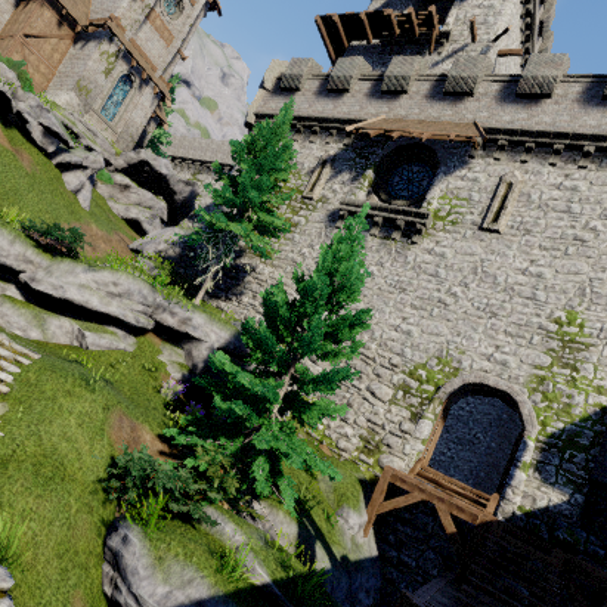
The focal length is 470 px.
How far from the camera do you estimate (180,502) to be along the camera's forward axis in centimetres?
906

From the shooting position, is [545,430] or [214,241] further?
[214,241]

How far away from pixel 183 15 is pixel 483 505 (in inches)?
1504

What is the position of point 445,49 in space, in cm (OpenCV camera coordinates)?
(861, -1572, 3118)

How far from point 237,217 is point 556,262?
40.2ft

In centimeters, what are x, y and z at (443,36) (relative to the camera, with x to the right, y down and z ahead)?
(851, -1653, 3117)

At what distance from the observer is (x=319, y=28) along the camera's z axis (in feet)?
112

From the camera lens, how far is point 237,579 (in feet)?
23.6

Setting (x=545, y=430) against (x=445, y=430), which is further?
(x=445, y=430)

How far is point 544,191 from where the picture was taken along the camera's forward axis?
1942cm

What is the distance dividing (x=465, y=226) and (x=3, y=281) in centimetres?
1693

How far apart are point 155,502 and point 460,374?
12537mm

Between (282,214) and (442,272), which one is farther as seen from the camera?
(282,214)

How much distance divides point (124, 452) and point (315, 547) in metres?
5.70

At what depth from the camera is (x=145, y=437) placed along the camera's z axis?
1049cm

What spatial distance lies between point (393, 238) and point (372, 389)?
6.59 m

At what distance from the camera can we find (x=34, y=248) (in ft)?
43.2

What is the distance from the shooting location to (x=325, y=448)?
57.4 feet

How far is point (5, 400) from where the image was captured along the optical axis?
8760 mm

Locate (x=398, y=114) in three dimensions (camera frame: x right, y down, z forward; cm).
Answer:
(427, -876, 2303)

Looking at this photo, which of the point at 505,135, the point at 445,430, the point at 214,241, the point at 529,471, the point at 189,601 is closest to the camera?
the point at 189,601

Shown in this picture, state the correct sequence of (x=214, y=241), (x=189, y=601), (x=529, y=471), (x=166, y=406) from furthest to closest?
(x=214, y=241) → (x=529, y=471) → (x=166, y=406) → (x=189, y=601)

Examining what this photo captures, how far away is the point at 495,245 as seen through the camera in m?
19.3
